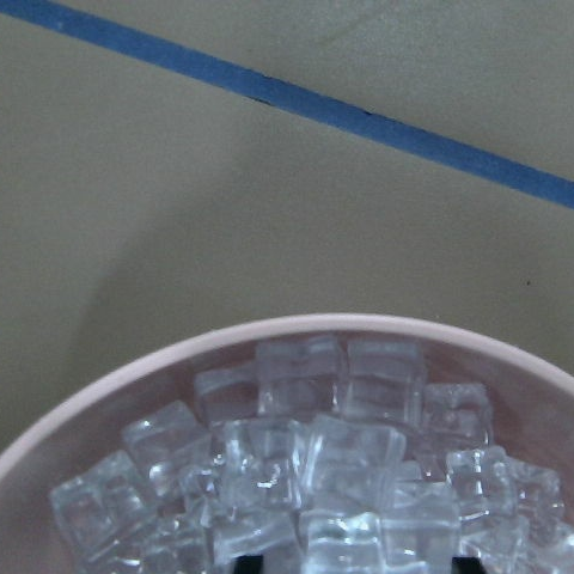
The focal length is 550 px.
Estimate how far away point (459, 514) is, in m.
0.164
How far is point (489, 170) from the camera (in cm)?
21.6
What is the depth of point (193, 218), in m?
0.212
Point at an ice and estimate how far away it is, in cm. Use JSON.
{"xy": [301, 373], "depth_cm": 15.9}
